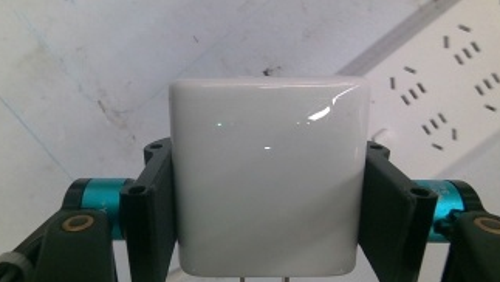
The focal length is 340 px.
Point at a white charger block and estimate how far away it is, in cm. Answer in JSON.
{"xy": [270, 132], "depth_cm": 8.7}
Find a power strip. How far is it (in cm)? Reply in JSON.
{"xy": [469, 73], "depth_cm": 21.8}
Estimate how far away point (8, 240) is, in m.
0.267
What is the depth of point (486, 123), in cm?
22.3
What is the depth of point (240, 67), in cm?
24.5
